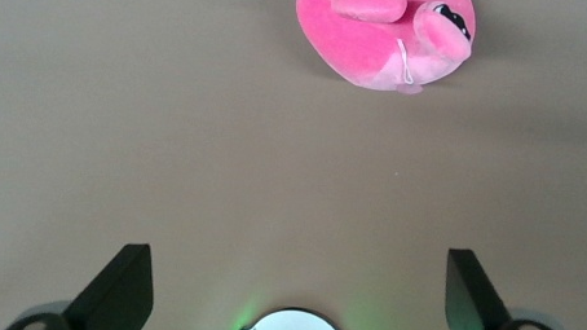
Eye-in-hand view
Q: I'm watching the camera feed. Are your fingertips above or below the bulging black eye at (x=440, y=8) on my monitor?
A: below
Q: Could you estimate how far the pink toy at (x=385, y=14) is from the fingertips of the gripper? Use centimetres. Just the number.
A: 27.8
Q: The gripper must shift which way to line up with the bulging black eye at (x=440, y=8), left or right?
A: right
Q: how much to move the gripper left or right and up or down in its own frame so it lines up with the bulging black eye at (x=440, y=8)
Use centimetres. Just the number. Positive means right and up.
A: (10.3, 10.9)
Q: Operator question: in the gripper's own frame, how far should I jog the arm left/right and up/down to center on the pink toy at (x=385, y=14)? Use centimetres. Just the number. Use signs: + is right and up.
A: (5.4, 10.2)
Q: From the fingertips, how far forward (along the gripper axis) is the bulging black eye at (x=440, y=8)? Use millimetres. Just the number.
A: 271
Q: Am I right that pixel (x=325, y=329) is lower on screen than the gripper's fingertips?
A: yes
